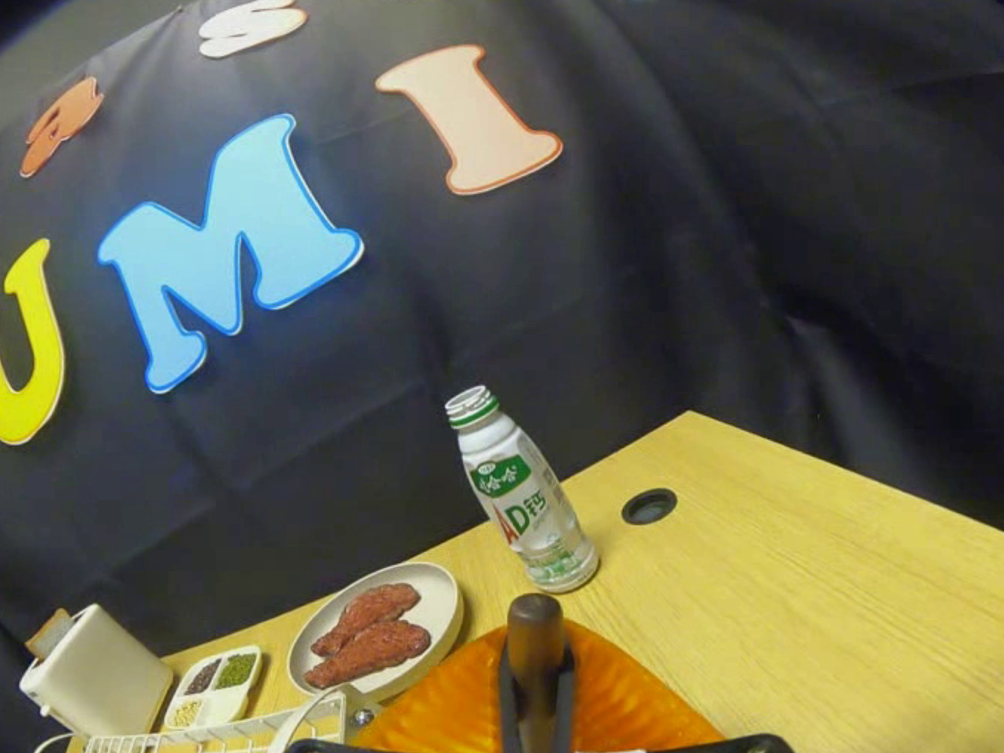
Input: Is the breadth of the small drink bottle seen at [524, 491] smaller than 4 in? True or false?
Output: True
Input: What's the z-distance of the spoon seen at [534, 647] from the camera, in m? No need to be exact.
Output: 0.11 m
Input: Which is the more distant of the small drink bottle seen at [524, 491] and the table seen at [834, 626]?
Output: The small drink bottle
